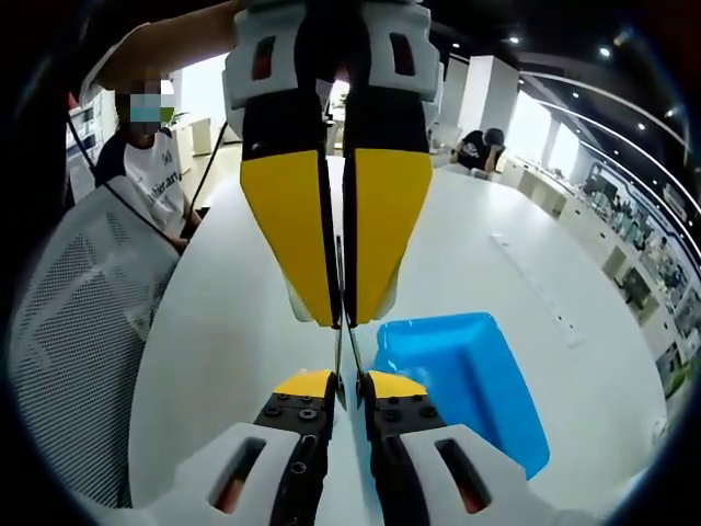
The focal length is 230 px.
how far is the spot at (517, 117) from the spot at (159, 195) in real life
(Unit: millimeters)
Roughly 5004 mm.
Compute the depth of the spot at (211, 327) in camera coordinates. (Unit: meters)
I'd say 0.205 m.
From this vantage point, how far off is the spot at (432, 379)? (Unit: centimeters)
About 19.4 cm.
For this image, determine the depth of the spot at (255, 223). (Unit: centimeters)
36.0 cm.
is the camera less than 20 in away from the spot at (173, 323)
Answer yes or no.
yes
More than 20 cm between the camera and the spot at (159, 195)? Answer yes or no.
yes
